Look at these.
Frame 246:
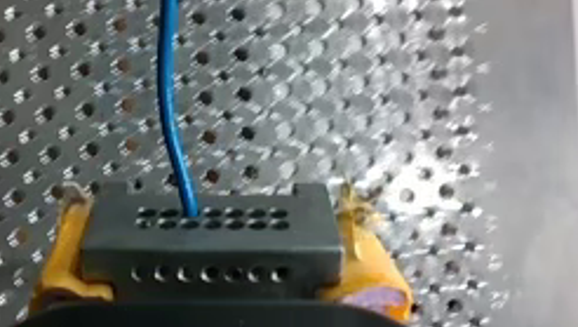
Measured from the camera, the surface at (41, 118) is 348 millimeters away.
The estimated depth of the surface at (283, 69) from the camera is 364 millimeters.
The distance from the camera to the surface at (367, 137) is 372 millimeters.
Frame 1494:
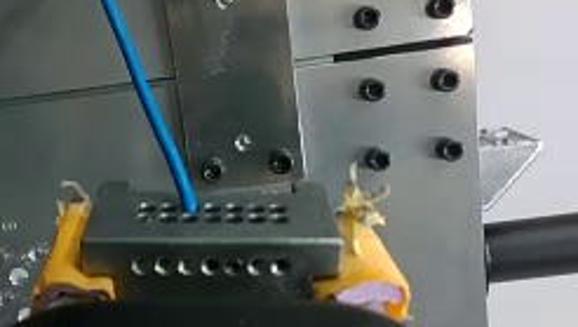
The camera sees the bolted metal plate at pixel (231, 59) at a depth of 301 millimeters.
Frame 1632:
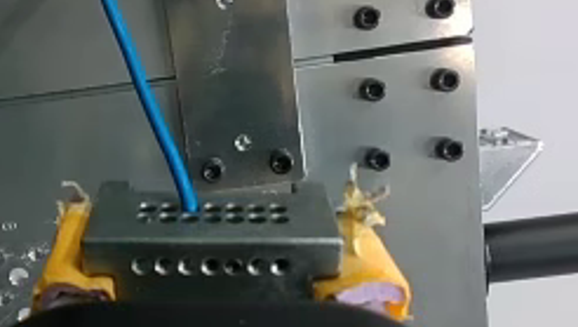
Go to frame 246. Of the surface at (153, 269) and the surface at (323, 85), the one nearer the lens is the surface at (153, 269).
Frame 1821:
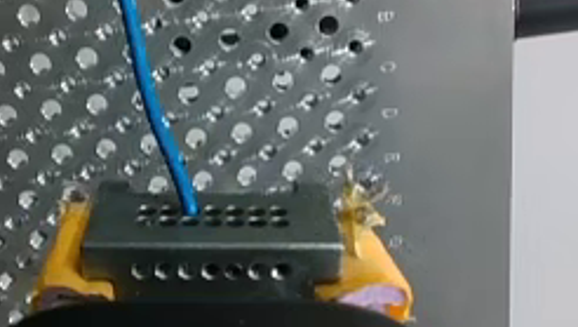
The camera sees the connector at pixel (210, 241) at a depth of 121 millimeters.
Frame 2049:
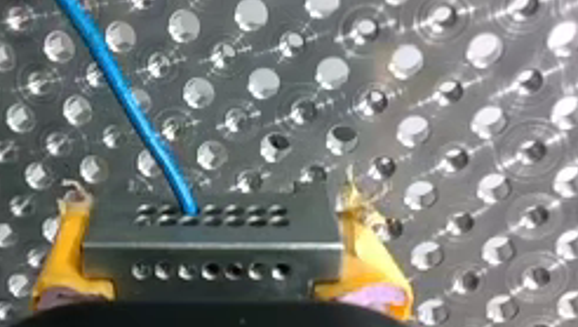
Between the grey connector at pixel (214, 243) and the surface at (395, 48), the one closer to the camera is the grey connector at pixel (214, 243).
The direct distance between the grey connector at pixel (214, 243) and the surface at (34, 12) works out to 123 millimeters.
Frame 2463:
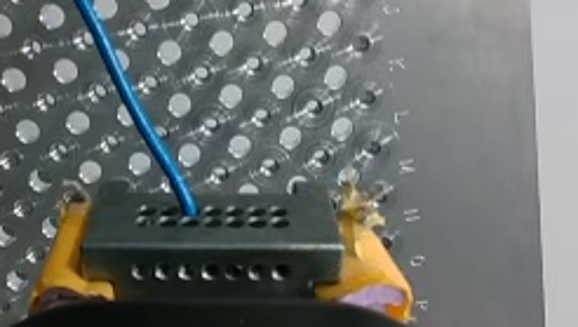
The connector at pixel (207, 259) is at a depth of 119 millimeters.
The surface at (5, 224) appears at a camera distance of 278 millimeters.
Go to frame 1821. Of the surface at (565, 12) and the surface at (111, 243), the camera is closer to the surface at (111, 243).
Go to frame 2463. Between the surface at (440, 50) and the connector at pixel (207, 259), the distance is 184 millimeters.
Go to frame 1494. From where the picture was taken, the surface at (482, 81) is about 359 millimeters away.
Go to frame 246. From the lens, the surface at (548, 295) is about 389 millimeters away.
